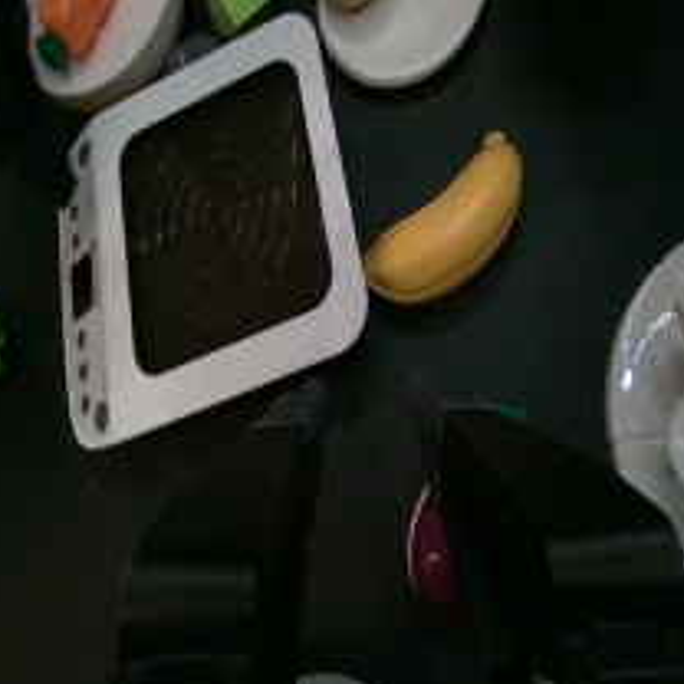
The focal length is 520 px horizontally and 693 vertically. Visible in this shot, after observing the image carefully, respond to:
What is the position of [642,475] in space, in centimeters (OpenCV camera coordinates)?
(13.4, 4.5, 22.9)

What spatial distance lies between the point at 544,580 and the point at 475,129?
24.9cm

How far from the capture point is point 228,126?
302 millimetres

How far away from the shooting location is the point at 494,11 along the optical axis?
0.993 ft

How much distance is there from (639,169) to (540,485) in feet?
0.758

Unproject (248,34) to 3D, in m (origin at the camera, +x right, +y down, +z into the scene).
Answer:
(-0.062, -0.153, 0.340)

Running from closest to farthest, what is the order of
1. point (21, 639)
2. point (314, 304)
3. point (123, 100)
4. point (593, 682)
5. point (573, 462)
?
1. point (593, 682)
2. point (573, 462)
3. point (314, 304)
4. point (21, 639)
5. point (123, 100)

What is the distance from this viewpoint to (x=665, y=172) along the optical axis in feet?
0.852

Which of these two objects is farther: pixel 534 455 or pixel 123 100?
pixel 123 100

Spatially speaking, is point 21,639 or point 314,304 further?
point 21,639

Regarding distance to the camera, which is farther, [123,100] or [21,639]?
[123,100]

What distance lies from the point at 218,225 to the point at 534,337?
176mm

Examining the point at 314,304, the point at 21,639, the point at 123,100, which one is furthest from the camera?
the point at 123,100

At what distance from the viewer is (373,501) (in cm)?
26.5

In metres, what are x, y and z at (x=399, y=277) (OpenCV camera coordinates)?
(0.029, -0.024, 0.260)

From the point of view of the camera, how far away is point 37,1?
1.246 feet

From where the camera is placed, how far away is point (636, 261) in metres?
0.255

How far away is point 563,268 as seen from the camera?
0.263 metres

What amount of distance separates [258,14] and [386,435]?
22.3cm

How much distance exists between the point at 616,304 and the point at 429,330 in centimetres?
9.3

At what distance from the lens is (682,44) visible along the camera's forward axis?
27.1 centimetres

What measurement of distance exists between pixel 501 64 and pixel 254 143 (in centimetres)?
14.6

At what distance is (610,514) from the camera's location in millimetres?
76
